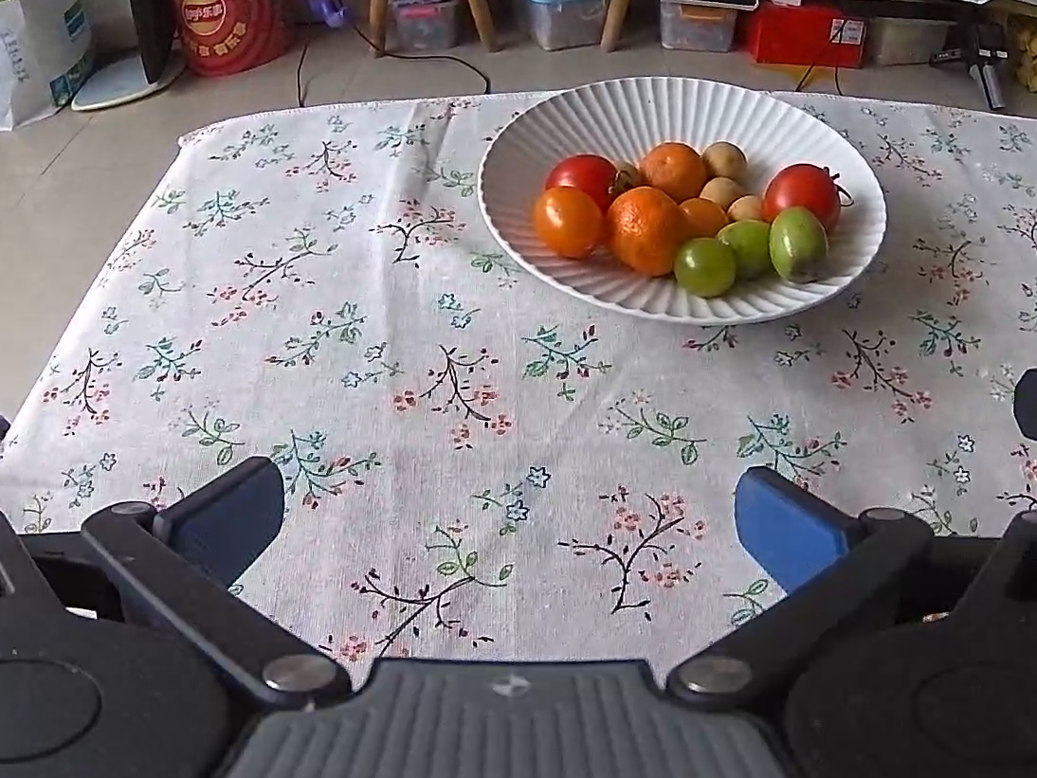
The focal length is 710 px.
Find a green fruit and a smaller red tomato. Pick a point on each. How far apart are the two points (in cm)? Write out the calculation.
Green fruit: at (707, 266), depth: about 29.5 cm
Smaller red tomato: at (570, 224), depth: about 31.2 cm
Gap in the image plane: about 6.1 cm
Depth gap = 31.2 - 29.5 = 1.7 cm
Total distance = sqrt(gap in the image plane^2 + depth gap^2) = sqrt(6.1^2 + 1.7^2) = 6.3 cm
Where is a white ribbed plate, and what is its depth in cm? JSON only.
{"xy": [617, 120], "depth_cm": 41.1}
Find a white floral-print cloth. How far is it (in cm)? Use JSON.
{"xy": [512, 467], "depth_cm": 28.4}
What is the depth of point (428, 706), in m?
0.05
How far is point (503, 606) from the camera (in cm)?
24.0
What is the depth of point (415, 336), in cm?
33.8
